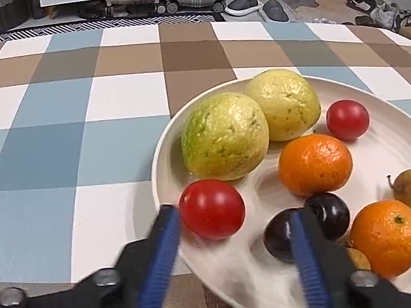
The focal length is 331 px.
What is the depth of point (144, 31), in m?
0.361
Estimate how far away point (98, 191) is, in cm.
18.4
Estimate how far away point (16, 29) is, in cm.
138.5
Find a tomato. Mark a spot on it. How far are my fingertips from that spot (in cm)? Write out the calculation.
Where the fingertips would meet: pixel (234, 214), depth ≈ 13.1 cm
Tomato: pixel (213, 209), depth ≈ 14.1 cm
Ahead = object depth - fingertip depth = 14.1 - 13.1 = 1.0 cm
Right of the fingertips ≈ -0.9 cm
Down from the fingertips ≈ 0.1 cm
Total distance = √(ahead² + right² + down²) = √(1.0² + (-0.9)² + 0.1²) = 1.3 cm
